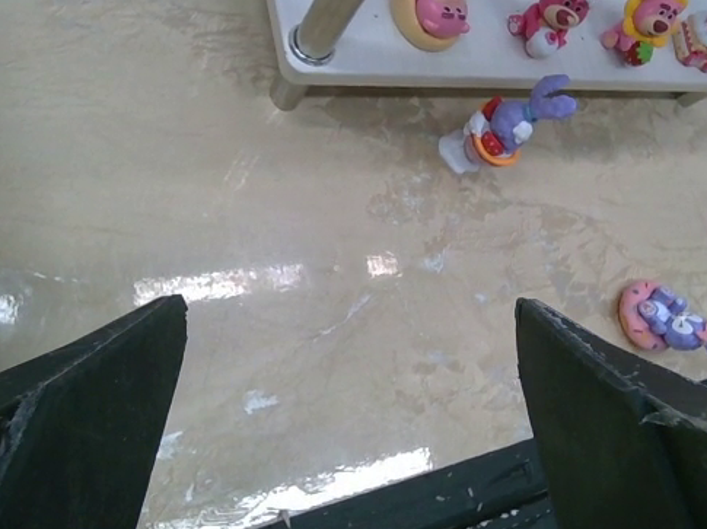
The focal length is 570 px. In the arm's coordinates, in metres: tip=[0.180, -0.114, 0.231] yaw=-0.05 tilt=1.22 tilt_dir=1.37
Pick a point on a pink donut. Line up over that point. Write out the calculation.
Pink donut: pixel (637, 292)
Where the gripper would land: (215, 372)
Error right in the picture ~ 0.345 m
Error up in the picture ~ 0.076 m
Picture right, in the arm's axes = (cos(yaw), sin(yaw)) = (cos(-0.05), sin(-0.05)) = (0.999, -0.050)
Picture up, in the arm's axes = (-sin(yaw), cos(yaw)) = (0.050, 0.999)
Move = error right * picture right + error up * picture up = 0.345 * (0.999, -0.050) + 0.076 * (0.050, 0.999) = (0.348, 0.059) m
Goal = tip + move = (0.180, -0.114) + (0.348, 0.059) = (0.528, -0.055) m
Distance to move = sqrt(0.348**2 + 0.059**2) = 0.353 m
Lined up already (within 0.02 m)? 0.353 >= 0.02, so no
